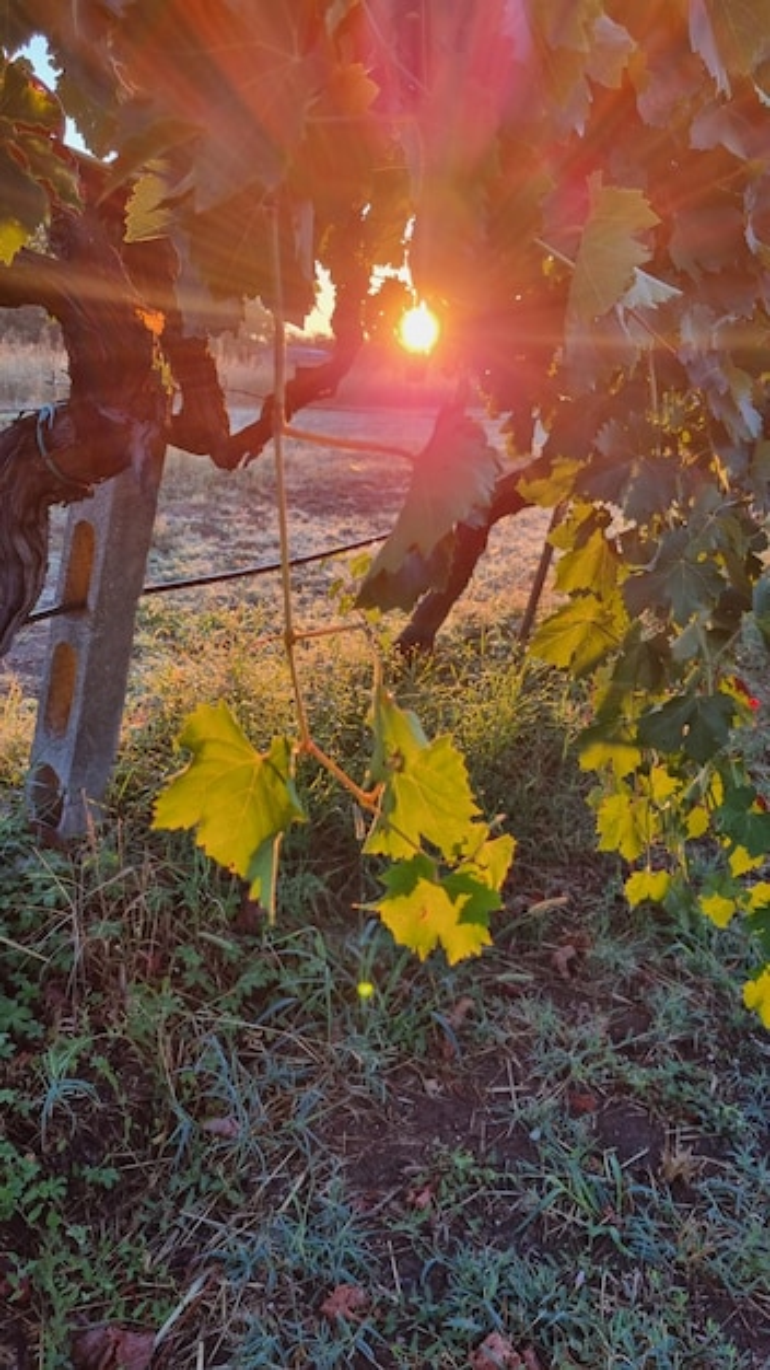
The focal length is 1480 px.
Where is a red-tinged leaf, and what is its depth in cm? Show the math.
Position in the image: (434, 511)
Edge pixels: (383, 607), (477, 423)
Apparent span = √((477 - 383)² + (607 - 423)²) = 207 px
True span ≈ 13.6 cm
Distance = focal length · true span / apparent span = 1480 · 13.6 / 207 = 97.2 cm
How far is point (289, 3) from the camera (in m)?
0.775
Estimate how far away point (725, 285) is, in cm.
120.5
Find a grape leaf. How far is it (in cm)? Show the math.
Position in the image: (232, 797)
Edge pixels: (202, 705), (272, 907)
Apparent span = √((272 - 202)² + (907 - 705)²) = 214 px
True span ≈ 15.0 cm
Distance = focal length · true span / apparent span = 1480 · 15.0 / 214 = 103.7 cm
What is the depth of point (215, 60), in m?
0.772
